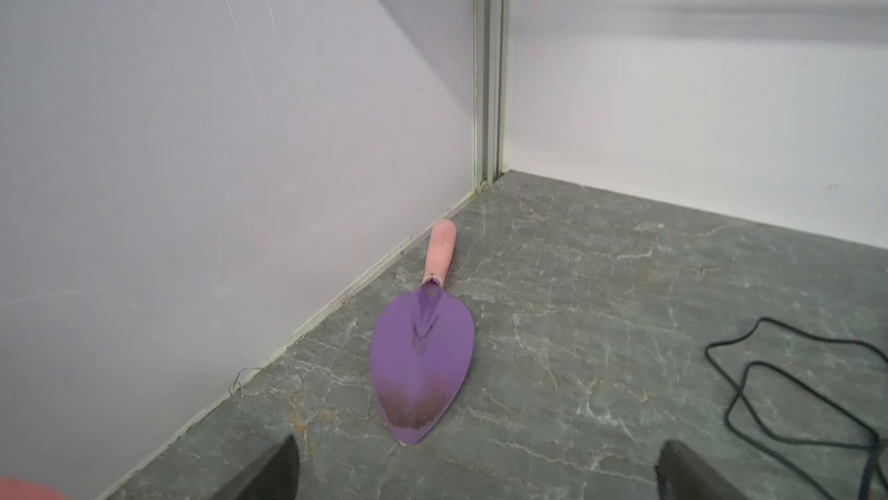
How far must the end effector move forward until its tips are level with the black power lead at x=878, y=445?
3.0 inches.
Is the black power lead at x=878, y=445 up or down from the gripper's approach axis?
Down.
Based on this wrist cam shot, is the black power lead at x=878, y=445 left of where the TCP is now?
No.
